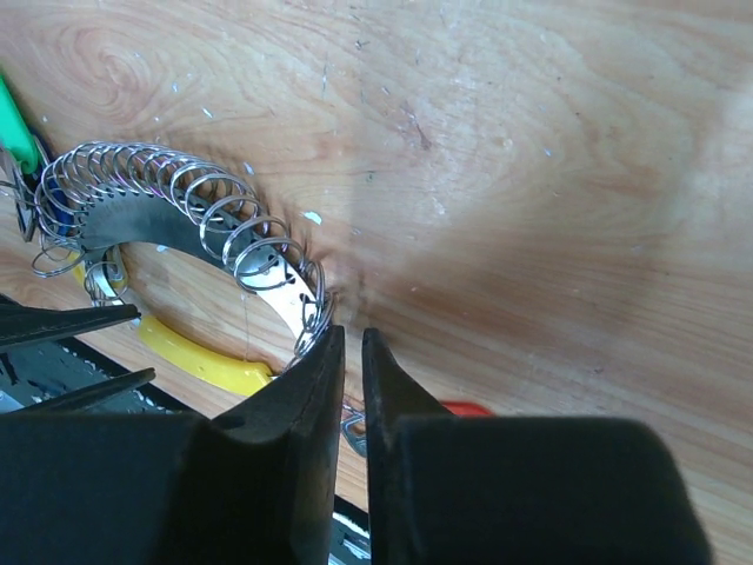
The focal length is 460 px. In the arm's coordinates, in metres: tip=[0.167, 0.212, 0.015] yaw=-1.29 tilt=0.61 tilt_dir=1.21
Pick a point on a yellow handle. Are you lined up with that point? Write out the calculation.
Yellow handle: at (241, 377)
Spot straight below the gripper: (361, 331)
Error right in the picture ≈ -0.055 m
Error up in the picture ≈ -0.040 m
Picture right, in the arm's axes = (cos(yaw), sin(yaw)) = (cos(-1.29), sin(-1.29)) = (0.277, -0.961)
Picture up, in the arm's axes = (-sin(yaw), cos(yaw)) = (0.961, 0.277)
Move = error right · picture right + error up · picture up = -0.055 · (0.277, -0.961) + (-0.040) · (0.961, 0.277) = (-0.054, 0.042) m
Target = tip + move = (0.167, 0.212) + (-0.054, 0.042) = (0.113, 0.254) m
Distance to move = √((-0.054)² + 0.042²) = 0.068 m
Lined up (within 0.02 m)? 0.068 ≥ 0.02, so no
